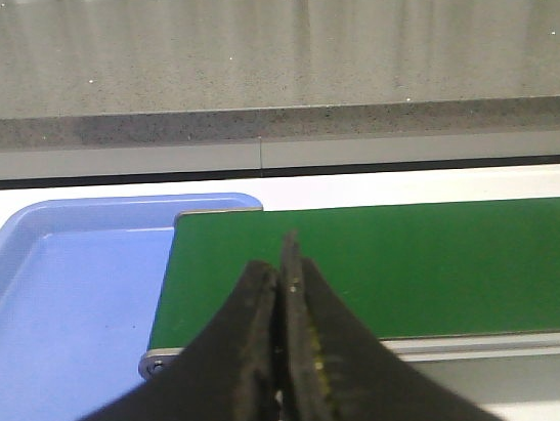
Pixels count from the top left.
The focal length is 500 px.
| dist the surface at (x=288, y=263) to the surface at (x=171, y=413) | 0.05 meters |
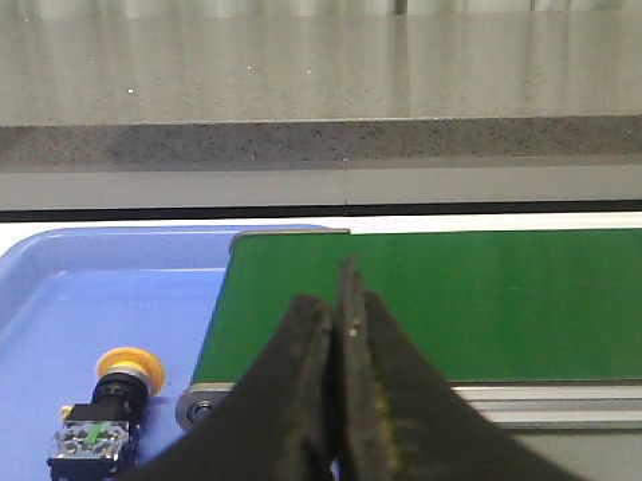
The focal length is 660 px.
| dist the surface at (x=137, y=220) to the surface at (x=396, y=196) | 0.25 meters |
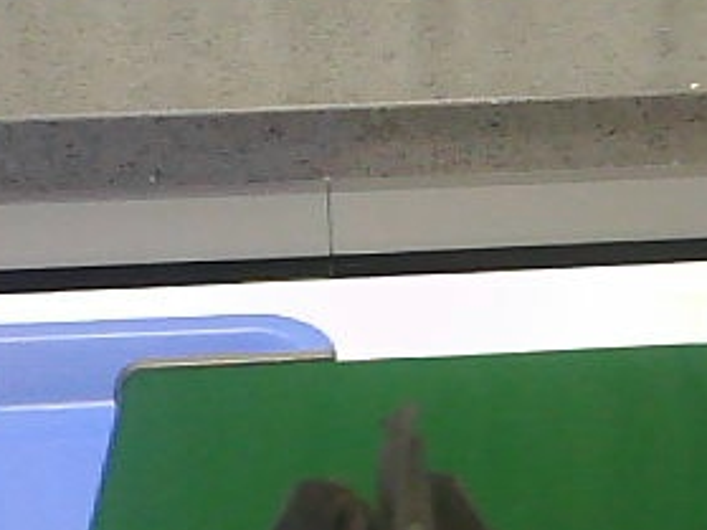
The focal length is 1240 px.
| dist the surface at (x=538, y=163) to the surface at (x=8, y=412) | 0.27 meters |
